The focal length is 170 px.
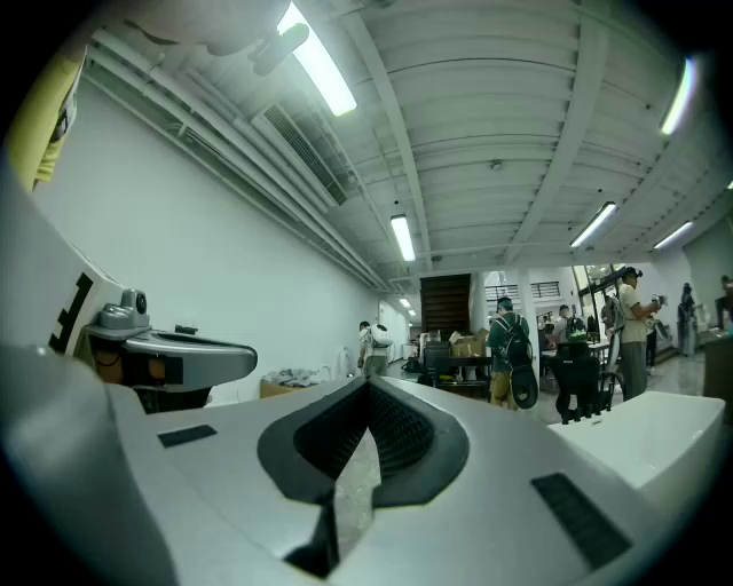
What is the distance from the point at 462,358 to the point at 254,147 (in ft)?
13.551

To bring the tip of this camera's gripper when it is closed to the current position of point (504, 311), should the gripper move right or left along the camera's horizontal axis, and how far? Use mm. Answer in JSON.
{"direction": "right", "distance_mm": 1662}

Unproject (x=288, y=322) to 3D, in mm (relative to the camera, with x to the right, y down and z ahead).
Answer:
(-986, 376, 2002)

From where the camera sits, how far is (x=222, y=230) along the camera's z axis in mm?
1329

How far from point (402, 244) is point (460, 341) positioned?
93.95 inches

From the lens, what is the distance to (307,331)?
229.0 cm

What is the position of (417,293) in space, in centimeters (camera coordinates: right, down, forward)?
(149.9, 6.3, 522.0)

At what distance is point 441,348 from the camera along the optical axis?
3465 mm

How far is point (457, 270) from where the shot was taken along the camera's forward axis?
3.566 meters

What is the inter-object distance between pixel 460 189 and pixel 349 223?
1637 millimetres

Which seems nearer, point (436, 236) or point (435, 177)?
point (435, 177)

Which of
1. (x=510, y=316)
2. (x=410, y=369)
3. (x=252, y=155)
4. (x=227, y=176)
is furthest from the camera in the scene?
(x=410, y=369)

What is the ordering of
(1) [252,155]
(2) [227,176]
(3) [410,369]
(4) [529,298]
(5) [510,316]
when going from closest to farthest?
(1) [252,155], (2) [227,176], (5) [510,316], (4) [529,298], (3) [410,369]

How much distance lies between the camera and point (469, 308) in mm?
4400

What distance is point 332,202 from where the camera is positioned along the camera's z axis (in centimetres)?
188.2

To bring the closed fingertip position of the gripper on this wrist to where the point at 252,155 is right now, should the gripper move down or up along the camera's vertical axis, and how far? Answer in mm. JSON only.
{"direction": "up", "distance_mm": 1228}

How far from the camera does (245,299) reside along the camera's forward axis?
1.523 m

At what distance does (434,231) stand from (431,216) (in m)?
0.395

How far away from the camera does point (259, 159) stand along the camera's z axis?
3.807ft

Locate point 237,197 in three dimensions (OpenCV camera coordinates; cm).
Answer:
(-140.7, -101.4, 147.4)

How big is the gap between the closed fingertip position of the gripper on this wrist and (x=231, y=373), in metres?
0.100

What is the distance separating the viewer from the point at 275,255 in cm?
193.8

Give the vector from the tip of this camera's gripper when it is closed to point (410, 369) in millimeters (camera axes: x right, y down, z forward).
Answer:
(1128, 2023, 4244)

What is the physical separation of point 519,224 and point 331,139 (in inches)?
116.83

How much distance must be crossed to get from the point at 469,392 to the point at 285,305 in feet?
11.417

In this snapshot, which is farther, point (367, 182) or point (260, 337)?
point (367, 182)

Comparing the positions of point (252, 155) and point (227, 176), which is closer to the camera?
point (252, 155)
